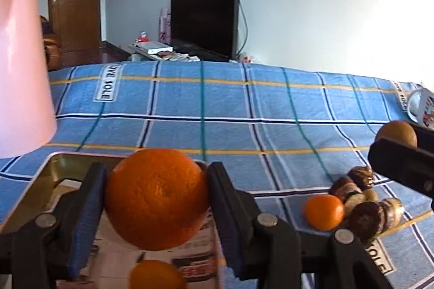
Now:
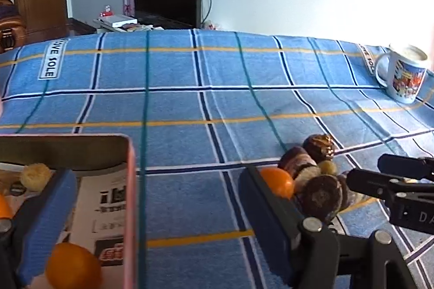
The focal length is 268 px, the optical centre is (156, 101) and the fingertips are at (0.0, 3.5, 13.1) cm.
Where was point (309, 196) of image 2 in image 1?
[356, 220]
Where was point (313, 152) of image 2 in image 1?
[358, 181]
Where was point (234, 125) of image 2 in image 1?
[285, 156]
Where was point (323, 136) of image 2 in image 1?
[365, 168]
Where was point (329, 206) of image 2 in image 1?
[372, 228]
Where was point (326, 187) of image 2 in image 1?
[370, 212]
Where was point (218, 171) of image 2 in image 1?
[275, 198]
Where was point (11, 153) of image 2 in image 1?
[78, 171]
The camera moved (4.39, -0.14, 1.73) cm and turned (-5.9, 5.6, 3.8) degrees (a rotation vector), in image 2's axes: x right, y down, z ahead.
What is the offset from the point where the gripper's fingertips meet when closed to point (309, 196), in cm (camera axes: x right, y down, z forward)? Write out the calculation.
In image 1: (356, 220)
Lens distortion: too large to triangulate
Depth by eye ≈ 18.5 cm
Right of the camera ≈ 12.7 cm
Down from the camera ≈ 7.9 cm
Offset = (right, down, depth) - fingertips = (12.7, 7.9, 18.5) - (0.0, 3.5, 13.1) = (12.7, 4.4, 5.4) cm
Is that point where the fingertips would close? no
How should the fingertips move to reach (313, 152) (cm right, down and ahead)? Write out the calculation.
In image 1: (358, 181)
Lens distortion: too large to triangulate
Depth by eye ≈ 24.4 cm
Right of the camera ≈ 16.6 cm
Down from the camera ≈ 5.4 cm
Offset = (right, down, depth) - fingertips = (16.6, 5.4, 24.4) - (0.0, 3.5, 13.1) = (16.6, 1.9, 11.3) cm
Is that point where the fingertips would close? no
